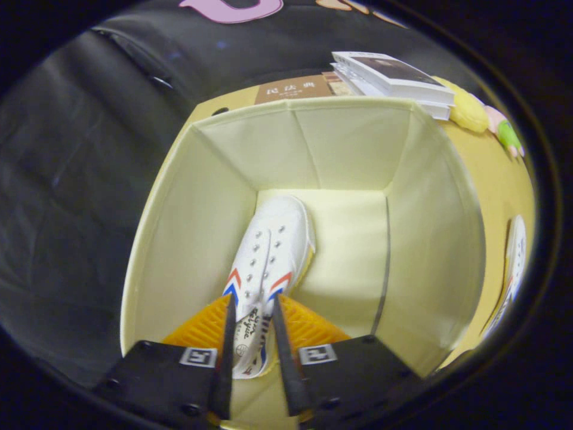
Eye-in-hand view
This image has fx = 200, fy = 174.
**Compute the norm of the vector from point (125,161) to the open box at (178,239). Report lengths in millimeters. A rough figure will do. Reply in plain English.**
Straight-line distance, point (125,161) to the open box at (178,239): 572 millimeters.

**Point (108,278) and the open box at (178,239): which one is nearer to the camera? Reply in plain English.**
In this photo, of point (108,278) and the open box at (178,239), the one closer to the camera is the open box at (178,239).

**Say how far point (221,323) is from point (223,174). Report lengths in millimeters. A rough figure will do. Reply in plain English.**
Measured in 3D, the distance from point (221,323) to point (223,174) is 168 millimeters.

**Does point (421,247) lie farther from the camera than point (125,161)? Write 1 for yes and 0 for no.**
0

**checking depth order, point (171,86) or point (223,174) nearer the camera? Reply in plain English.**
Comparing how far point (171,86) and point (223,174) are from the camera, the nearer is point (223,174).

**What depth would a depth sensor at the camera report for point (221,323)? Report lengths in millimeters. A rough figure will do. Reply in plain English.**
The distance from the camera to point (221,323) is 92 millimeters.

